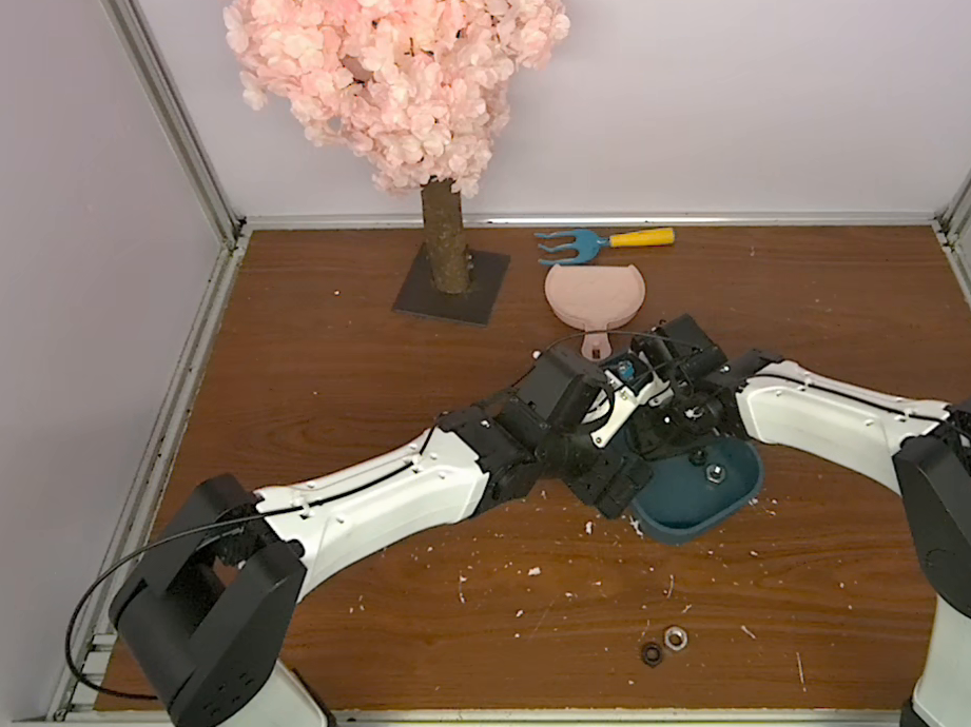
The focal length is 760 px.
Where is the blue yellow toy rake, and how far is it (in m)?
(580, 248), 1.193 m
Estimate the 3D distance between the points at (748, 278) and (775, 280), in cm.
4.0
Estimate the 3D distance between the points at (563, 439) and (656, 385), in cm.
12.4
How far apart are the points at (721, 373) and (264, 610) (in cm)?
43.5
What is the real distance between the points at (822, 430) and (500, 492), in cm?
26.1
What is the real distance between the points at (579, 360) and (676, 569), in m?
0.33
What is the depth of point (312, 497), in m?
0.50
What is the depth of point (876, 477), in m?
0.57
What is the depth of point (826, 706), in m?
0.79
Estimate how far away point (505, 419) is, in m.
0.67
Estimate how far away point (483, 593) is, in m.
0.86
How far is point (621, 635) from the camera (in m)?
0.83
